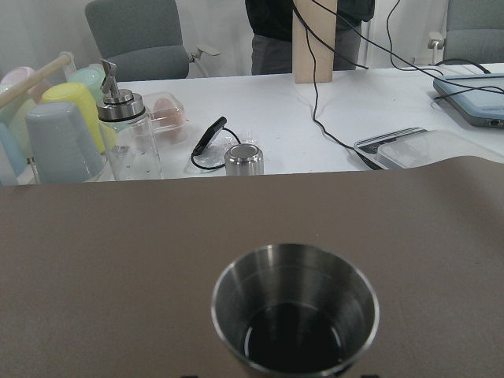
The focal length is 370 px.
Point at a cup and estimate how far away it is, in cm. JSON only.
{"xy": [296, 313], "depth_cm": 13.1}
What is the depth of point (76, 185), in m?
0.384
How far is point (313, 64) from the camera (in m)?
0.906
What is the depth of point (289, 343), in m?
0.124
